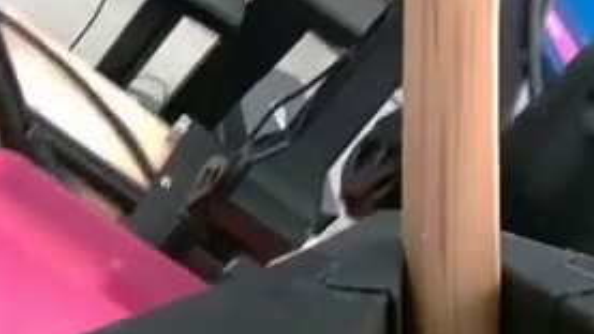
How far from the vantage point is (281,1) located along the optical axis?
80.3 centimetres

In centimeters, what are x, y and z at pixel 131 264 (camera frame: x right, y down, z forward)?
(-12.5, 7.4, 55.2)

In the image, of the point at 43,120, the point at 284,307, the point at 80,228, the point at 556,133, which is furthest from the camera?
the point at 43,120

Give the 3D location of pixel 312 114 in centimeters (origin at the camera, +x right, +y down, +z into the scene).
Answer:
(1.2, -3.9, 51.2)

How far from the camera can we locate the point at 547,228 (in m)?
0.232

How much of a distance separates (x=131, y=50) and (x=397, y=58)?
1016 millimetres

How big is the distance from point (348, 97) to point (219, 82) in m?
0.400

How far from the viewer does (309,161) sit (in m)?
0.514

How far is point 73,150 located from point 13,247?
104 mm

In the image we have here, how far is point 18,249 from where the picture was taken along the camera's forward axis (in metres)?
0.547

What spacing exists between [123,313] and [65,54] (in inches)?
10.63

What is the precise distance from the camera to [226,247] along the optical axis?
22.32 inches

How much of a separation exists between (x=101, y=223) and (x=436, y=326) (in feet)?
1.582

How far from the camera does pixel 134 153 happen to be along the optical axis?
0.678 meters

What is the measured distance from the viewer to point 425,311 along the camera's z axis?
0.080 m

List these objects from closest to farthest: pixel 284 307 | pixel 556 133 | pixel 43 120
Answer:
pixel 284 307, pixel 556 133, pixel 43 120

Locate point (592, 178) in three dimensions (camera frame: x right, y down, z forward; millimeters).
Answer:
(97, 4, 220)

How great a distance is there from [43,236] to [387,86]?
28.4cm

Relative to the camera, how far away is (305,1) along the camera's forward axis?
80.0 cm

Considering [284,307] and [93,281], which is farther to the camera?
[93,281]

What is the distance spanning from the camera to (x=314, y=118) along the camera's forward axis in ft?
1.670

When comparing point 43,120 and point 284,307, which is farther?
point 43,120
